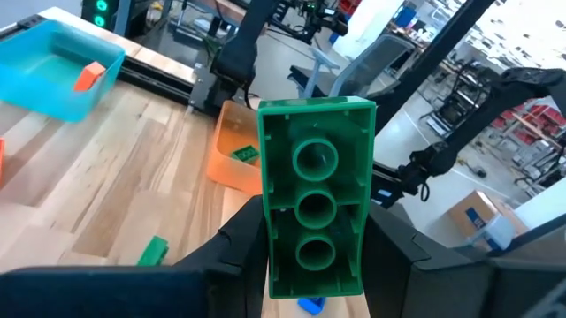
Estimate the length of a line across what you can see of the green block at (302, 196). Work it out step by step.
True span ≈ 3.2 cm
Edge pixels: (263, 196), (369, 196)
Span in pixels = 369 - 263 = 106 px
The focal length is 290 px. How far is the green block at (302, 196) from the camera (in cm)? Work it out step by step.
Distance = focal length · true span / span in pixels = 290 · 3.2 / 106 = 8.8 cm
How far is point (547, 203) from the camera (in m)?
2.727
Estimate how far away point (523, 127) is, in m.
4.622
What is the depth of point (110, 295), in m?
0.035
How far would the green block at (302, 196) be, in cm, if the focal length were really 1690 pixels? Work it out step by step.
Distance = focal length · true span / span in pixels = 1690 · 3.2 / 106 = 51.0 cm
